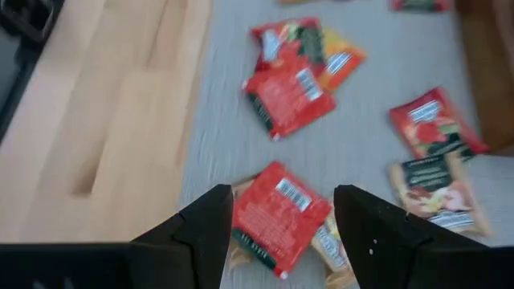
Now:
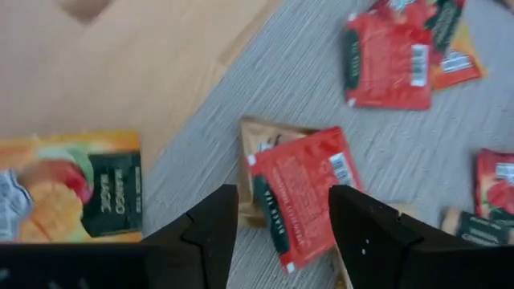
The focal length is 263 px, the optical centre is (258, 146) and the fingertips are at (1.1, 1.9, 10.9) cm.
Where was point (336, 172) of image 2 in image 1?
[285, 194]
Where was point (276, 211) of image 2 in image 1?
[254, 244]
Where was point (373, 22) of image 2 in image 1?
[261, 78]
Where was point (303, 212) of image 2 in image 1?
[273, 234]
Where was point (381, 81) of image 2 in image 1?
[288, 112]
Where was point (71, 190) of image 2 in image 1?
out of view
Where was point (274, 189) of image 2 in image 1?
[246, 230]
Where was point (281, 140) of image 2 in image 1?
[239, 193]
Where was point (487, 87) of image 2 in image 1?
[375, 61]
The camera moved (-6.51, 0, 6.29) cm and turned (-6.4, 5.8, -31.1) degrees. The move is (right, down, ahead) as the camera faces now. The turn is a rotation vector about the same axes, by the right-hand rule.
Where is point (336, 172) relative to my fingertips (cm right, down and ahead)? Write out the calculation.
Same point in image 1: (285, 194)
Lens distortion: small
Without the rotation = (285, 194) rotated by (6.4, -5.8, 31.1) degrees = (239, 165)
Parallax in x = 239 - 336 = -97 px
Pixels from centre = 239 - 258 = -19 px
Depth = (focal length * move right - pixels from centre * move ahead) / parallax = (263 * (-6.51) - (-19) * 6.29) / (-97) = (-1712.13 - (-119.51)) / (-97) = -1592.62 / (-97) = 16.4 cm
Right of the camera = (x - centre x) * depth / focal length = (336 - 258) * 16.4 / 263 = 4.9 cm
Down from the camera = (y - centre y) * depth / focal length = (172 - 146) * 16.4 / 263 = 1.6 cm
From the fingertips = (right, down, depth) - fingertips = (4.9, 1.6, 16.4) - (1.1, 1.9, 10.9) = (3.8, -0.3, 5.5) cm
Between the fingers? no
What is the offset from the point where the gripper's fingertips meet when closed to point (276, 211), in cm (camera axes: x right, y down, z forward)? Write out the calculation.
Same point in image 1: (254, 244)
Lens distortion: small
Without the rotation = (254, 244) rotated by (6.4, -5.8, 31.1) degrees = (187, 192)
Parallax in x = 187 - 276 = -89 px
Pixels from centre = 187 - 258 = -71 px
Depth = (focal length * move right - pixels from centre * move ahead) / parallax = (263 * (-6.51) - (-71) * 6.29) / (-89) = (-1712.13 - (-446.59)) / (-89) = -1265.54 / (-89) = 14.2 cm
Right of the camera = (x - centre x) * depth / focal length = (276 - 258) * 14.2 / 263 = 1.0 cm
Down from the camera = (y - centre y) * depth / focal length = (211 - 146) * 14.2 / 263 = 3.5 cm
From the fingertips = (right, down, depth) - fingertips = (1.0, 3.5, 14.2) - (1.1, 1.9, 10.9) = (-0.1, 1.6, 3.3) cm
Between the fingers? no
